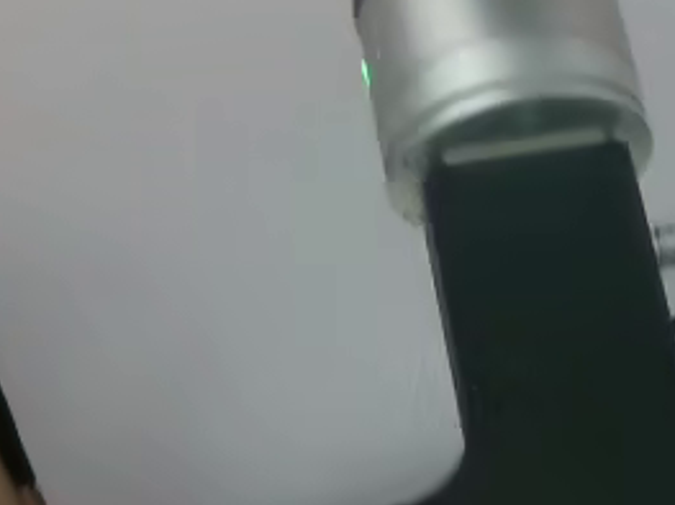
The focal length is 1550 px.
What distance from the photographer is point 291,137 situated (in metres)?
0.705

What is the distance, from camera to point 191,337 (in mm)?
737

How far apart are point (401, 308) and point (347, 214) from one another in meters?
0.052

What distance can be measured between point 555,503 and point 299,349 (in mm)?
455

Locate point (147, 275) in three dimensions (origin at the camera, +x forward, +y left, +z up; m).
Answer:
(0.728, 0.087, -0.011)

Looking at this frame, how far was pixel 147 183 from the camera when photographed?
2.346ft

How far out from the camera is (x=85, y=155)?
712 millimetres

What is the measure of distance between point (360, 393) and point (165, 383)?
92 millimetres

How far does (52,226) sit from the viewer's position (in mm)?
724

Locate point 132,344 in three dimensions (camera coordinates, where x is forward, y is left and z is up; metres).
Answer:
(0.739, 0.096, -0.044)

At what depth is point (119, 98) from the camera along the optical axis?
27.70 inches

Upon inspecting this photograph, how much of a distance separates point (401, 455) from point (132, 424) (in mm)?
130

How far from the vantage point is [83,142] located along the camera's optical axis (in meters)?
0.711

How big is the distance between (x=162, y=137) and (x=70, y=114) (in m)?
0.041

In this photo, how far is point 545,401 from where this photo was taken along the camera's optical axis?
0.953 feet

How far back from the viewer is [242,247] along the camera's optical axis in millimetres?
722

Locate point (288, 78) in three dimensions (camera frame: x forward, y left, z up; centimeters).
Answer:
(69.7, 2.1, 7.6)
